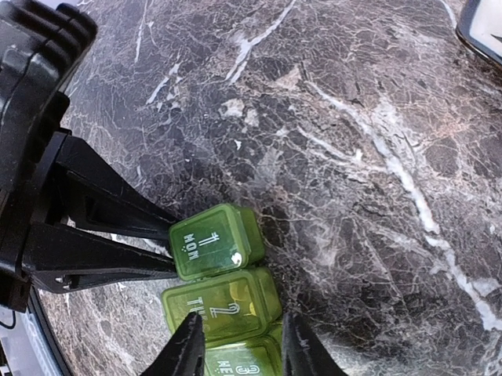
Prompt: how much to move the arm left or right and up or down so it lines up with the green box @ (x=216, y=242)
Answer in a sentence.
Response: The alignment correction needed for the green box @ (x=216, y=242) in the gripper's own frame is 12 mm to the left and 18 mm up.

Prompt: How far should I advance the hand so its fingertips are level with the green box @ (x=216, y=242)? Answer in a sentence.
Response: In the gripper's forward direction, the gap from the tips to the green box @ (x=216, y=242) measures 29 mm.

